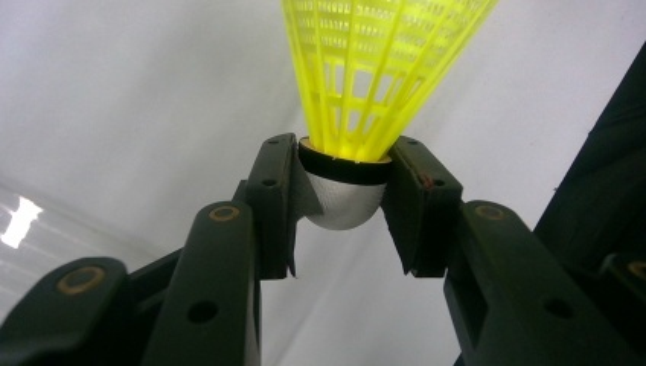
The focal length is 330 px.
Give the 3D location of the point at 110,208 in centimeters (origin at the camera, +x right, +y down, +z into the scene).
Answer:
(-8.6, 1.0, 13.3)

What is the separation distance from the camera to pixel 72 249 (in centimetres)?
12.7

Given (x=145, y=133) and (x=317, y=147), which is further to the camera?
(x=145, y=133)

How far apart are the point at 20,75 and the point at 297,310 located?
5.90 inches

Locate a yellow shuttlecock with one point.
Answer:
(357, 115)

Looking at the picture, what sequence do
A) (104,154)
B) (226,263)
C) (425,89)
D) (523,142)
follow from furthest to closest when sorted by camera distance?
(523,142) > (104,154) > (425,89) > (226,263)

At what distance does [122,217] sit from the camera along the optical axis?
0.13 m

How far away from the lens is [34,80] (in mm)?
130

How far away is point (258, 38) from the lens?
0.17m

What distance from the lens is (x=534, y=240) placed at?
68mm

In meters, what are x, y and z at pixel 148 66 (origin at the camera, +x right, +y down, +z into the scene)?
(-0.078, -0.052, 0.146)

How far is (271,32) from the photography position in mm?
169

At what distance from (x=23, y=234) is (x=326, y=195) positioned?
0.12 meters

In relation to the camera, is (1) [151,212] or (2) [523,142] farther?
(2) [523,142]

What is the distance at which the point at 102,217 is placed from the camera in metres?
0.13

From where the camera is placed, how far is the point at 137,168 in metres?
0.14

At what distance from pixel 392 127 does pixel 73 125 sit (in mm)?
127

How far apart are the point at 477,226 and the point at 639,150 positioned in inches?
11.47
